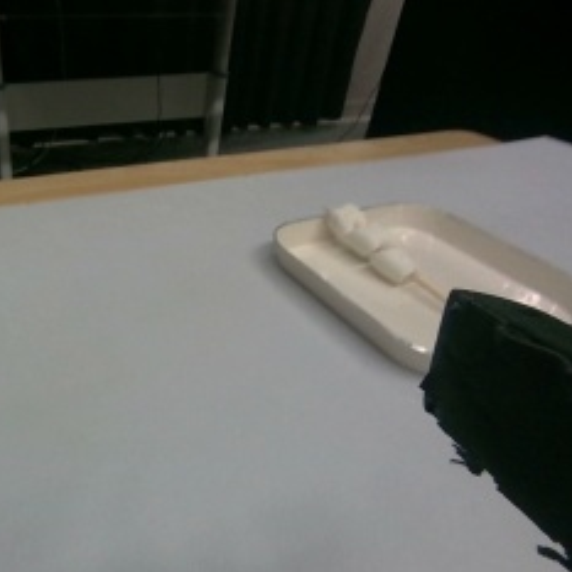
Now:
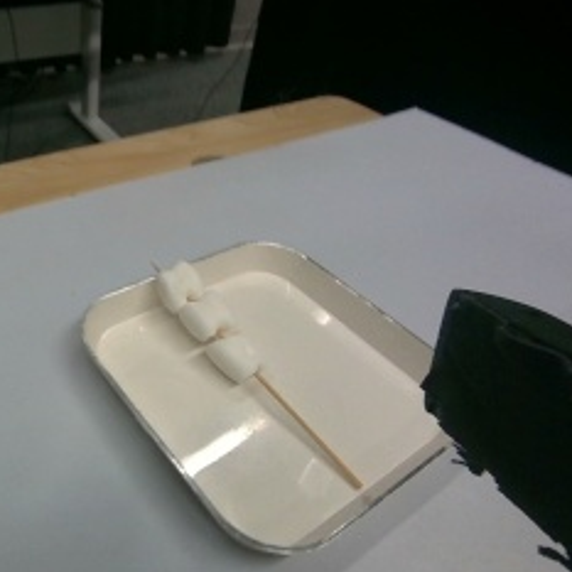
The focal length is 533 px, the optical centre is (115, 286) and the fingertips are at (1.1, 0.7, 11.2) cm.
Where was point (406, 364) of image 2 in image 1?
[560, 297]
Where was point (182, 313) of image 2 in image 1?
[350, 236]
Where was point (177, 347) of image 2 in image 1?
[346, 262]
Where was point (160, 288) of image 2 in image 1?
[331, 221]
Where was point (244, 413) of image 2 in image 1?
[404, 302]
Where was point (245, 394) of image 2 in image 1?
[403, 293]
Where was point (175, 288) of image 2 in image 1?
[344, 218]
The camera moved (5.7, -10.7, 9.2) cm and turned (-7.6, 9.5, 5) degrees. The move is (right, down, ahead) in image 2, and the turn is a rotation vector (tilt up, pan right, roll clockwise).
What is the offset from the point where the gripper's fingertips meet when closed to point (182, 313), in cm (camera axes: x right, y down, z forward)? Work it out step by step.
Same point in image 1: (350, 236)
Lens distortion: small
Without the rotation = (350, 236) rotated by (7.6, -9.5, -5) degrees = (247, 152)
Parallax in y = 152 - 313 = -161 px
Pixels from centre = 152 - 286 = -134 px
Depth = (focal length * move down - pixels from centre * move ahead) / parallax = (533 * (-10.7) - (-134) * 9.2) / (-161) = (-5703.1 - (-1232.8)) / (-161) = -4470.3 / (-161) = 27.8 cm
Right of the camera = (x - centre x) * depth / focal length = (182 - 115) * 27.8 / 533 = 3.5 cm
Down from the camera = (y - centre y) * depth / focal length = (313 - 286) * 27.8 / 533 = 1.4 cm
Offset = (right, down, depth) - fingertips = (3.5, 1.4, 27.8) - (1.1, 0.7, 11.2) = (2.4, 0.7, 16.6) cm
Would the fingertips close on that exact spot? no
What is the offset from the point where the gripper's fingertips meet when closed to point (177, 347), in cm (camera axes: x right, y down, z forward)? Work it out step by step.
Same point in image 1: (346, 262)
Lens distortion: small
Without the rotation = (346, 262) rotated by (7.6, -9.5, -5) degrees = (244, 178)
Parallax in y = 178 - 347 = -169 px
Pixels from centre = 178 - 286 = -108 px
Depth = (focal length * move down - pixels from centre * move ahead) / parallax = (533 * (-10.7) - (-108) * 9.2) / (-169) = (-5703.1 - (-993.6)) / (-169) = -4709.5 / (-169) = 27.9 cm
Right of the camera = (x - centre x) * depth / focal length = (177 - 115) * 27.9 / 533 = 3.2 cm
Down from the camera = (y - centre y) * depth / focal length = (347 - 286) * 27.9 / 533 = 3.2 cm
Offset = (right, down, depth) - fingertips = (3.2, 3.2, 27.9) - (1.1, 0.7, 11.2) = (2.1, 2.5, 16.7) cm
Would the fingertips close on that exact spot? no
